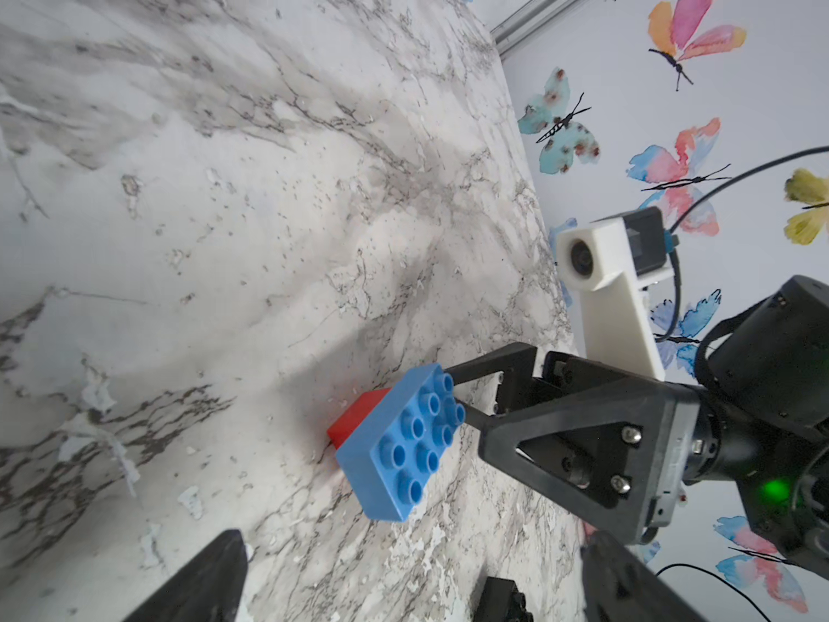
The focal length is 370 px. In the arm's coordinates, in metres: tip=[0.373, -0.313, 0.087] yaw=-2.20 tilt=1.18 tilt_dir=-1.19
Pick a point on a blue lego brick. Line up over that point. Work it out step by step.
Blue lego brick: at (402, 442)
Where the gripper would land: (257, 537)
Error right in the picture: about 0.032 m
Error up in the picture: about 0.031 m
Picture right, in the arm's axes = (cos(yaw), sin(yaw)) = (cos(-2.20), sin(-2.20)) = (-0.589, -0.808)
Picture up, in the arm's axes = (-sin(yaw), cos(yaw)) = (0.808, -0.589)
Move = error right * picture right + error up * picture up = 0.032 * (-0.589, -0.808) + 0.031 * (0.808, -0.589) = (0.006, -0.044) m
Target = tip + move = (0.373, -0.313) + (0.006, -0.044) = (0.379, -0.357) m
Distance to move = sqrt(0.006^2 + (-0.044)^2) = 0.044 m
Lined up before moving (within 0.02 m)? 0.044 >= 0.02, so no
